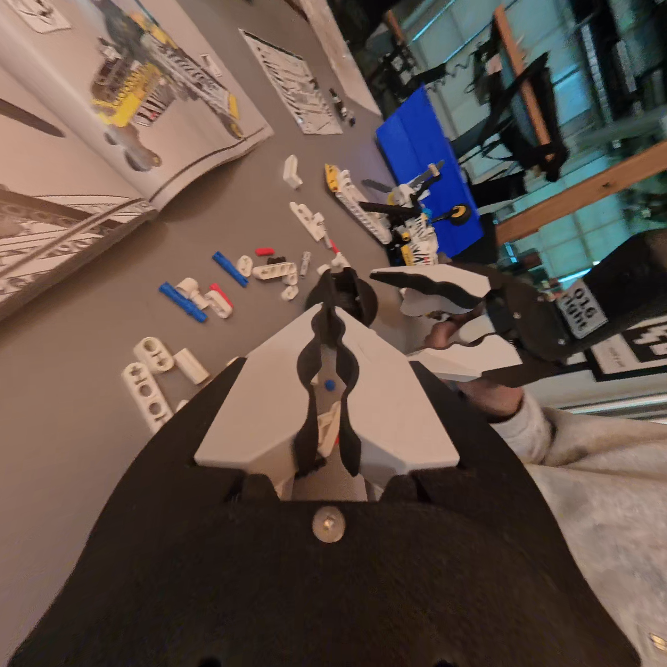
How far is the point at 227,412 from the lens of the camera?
0.08 metres

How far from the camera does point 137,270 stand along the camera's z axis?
125mm

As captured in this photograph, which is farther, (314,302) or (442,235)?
(442,235)

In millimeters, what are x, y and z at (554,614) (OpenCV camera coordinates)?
(32, 41, 41)

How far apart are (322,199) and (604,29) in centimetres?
658.0

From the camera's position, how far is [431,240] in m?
0.38

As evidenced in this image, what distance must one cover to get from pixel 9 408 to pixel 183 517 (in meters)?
0.07

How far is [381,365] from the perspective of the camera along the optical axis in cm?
9.3

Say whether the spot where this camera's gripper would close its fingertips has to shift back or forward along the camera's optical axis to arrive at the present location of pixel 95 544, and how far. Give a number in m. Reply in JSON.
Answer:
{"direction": "back", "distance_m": 0.102}

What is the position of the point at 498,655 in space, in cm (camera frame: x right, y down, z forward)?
(2.2, 4.3, 3.7)

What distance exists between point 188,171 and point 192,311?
0.227ft

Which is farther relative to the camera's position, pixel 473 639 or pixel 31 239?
pixel 31 239

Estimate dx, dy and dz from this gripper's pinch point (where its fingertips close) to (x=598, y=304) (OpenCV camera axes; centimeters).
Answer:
(18.6, -0.6, 4.4)

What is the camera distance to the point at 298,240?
0.761ft

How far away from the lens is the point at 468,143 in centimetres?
151.2

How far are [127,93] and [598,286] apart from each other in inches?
11.56

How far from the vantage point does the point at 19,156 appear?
8.8 cm

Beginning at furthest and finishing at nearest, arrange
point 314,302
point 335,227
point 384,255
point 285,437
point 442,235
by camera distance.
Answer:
point 442,235
point 384,255
point 335,227
point 314,302
point 285,437

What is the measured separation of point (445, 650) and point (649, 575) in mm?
345

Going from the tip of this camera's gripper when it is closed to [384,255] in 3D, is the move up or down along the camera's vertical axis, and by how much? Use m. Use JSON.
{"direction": "up", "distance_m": 0.091}

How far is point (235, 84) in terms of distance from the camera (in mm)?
234

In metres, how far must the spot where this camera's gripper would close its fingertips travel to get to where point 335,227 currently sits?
0.17

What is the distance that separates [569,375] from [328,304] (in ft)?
11.84

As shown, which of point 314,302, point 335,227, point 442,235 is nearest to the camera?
point 314,302

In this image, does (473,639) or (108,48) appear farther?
(108,48)

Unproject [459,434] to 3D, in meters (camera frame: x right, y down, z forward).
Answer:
(0.032, 0.025, 0.071)

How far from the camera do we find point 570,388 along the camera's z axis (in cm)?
279.8
